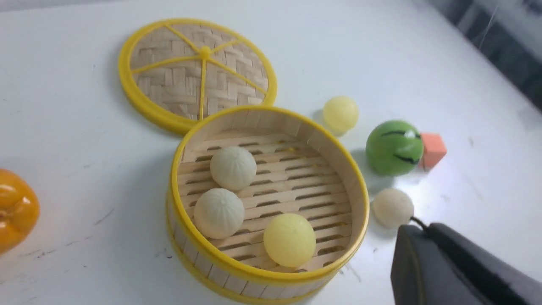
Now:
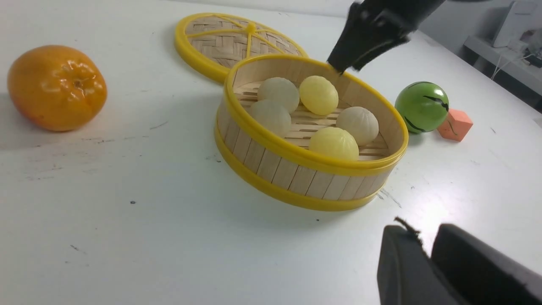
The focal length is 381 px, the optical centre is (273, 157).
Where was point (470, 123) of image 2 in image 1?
[443, 152]
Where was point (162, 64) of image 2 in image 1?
[107, 116]
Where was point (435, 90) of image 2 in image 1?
[406, 134]
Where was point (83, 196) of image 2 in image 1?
out of view
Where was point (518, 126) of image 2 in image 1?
[499, 128]
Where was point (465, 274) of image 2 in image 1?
on the gripper
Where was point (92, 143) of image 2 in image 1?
[30, 260]
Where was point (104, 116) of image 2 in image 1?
[41, 216]
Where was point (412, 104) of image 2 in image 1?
[381, 146]
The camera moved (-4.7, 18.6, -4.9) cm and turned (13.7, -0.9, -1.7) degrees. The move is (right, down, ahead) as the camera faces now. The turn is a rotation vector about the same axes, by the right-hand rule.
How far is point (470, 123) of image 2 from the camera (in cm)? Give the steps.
In image 1: (443, 152)
Lens distortion: small
With the camera's turn undone = (443, 152) rotated by (-13.7, 0.9, 1.7) degrees = (454, 250)
Shift in y = 250 − 123 = 127 px
Pixels from centre = 250 − 157 = 93 px
Depth = (focal length × move down − pixels from centre × move ahead) / shift = (381 × 18.6 − 93 × (-4.9)) / 127 = (7086.6 − (-455.7)) / 127 = 7542.3 / 127 = 59.4 cm
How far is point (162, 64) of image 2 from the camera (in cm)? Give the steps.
In image 1: (107, 116)
Lens distortion: small
With the camera's turn undone = (107, 116) rotated by (-13.7, 0.9, 1.7) degrees = (114, 203)
Shift in y = 203 − 64 = 139 px
Pixels from centre = 203 − 157 = 46 px
Depth = (focal length × move down − pixels from centre × move ahead) / shift = (381 × 18.6 − 46 × (-4.9)) / 139 = (7086.6 − (-225.4)) / 139 = 7312 / 139 = 52.6 cm
